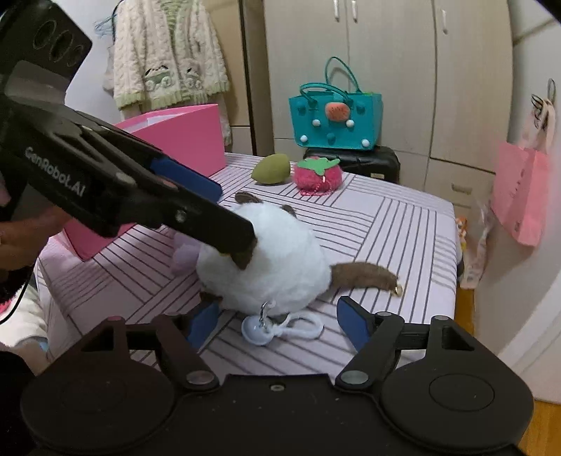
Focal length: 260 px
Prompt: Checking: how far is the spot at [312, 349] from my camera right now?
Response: Approximately 15 cm.

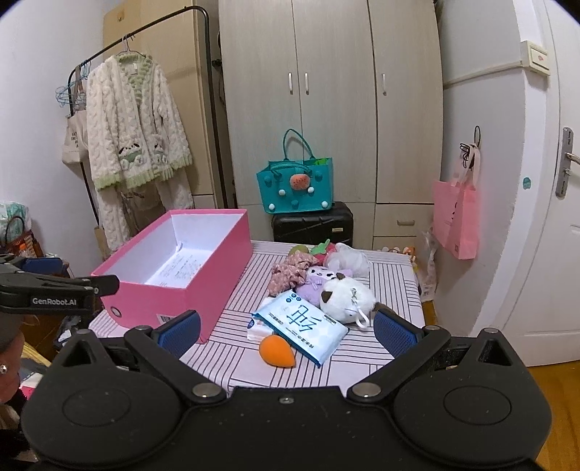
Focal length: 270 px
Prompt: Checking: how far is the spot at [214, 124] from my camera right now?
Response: Approximately 132 cm.

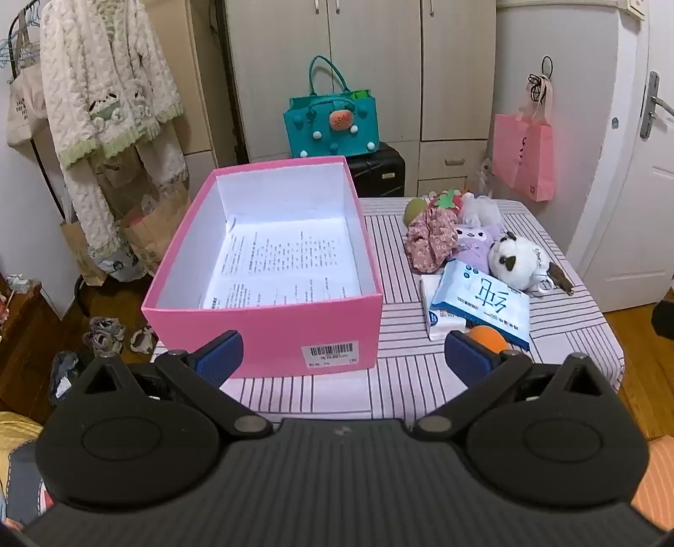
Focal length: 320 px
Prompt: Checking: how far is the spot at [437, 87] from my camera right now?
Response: Approximately 105 cm.

